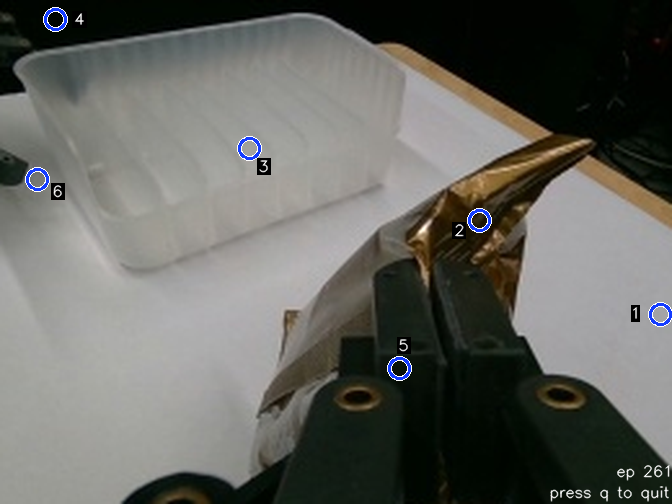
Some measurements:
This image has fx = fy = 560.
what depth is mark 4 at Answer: 1154 millimetres
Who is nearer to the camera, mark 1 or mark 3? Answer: mark 1
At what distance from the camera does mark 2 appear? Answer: 126 millimetres
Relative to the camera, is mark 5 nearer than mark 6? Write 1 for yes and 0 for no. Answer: 1
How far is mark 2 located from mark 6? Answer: 401 millimetres
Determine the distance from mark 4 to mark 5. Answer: 1302 millimetres
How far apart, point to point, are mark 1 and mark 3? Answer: 344 millimetres
